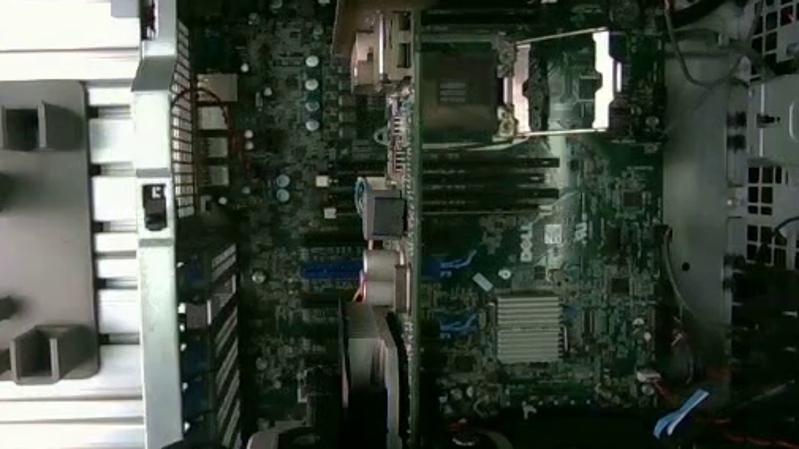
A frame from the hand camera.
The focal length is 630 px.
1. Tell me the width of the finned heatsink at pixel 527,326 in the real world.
42mm.
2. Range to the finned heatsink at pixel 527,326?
415mm.
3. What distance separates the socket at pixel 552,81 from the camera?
410mm.
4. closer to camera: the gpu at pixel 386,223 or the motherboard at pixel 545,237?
The gpu.
